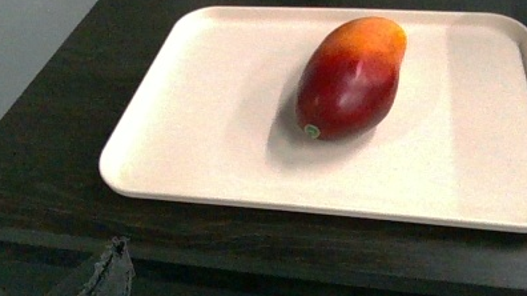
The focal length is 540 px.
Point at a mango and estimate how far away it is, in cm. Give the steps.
Location: (351, 74)
Opposite edges: (305, 69), (396, 87)
Size in the image = √((396 - 305)² + (87 - 69)²) = 93 px
Actual size ≈ 6.3 cm
Distance from the camera = focal length · actual size / size in the image = 540 · 6.3 / 93 = 36.6 cm
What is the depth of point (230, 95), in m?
0.422
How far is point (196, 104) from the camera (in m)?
0.418
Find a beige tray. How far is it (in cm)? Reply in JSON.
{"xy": [466, 152], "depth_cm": 35.9}
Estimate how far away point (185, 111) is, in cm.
41.3
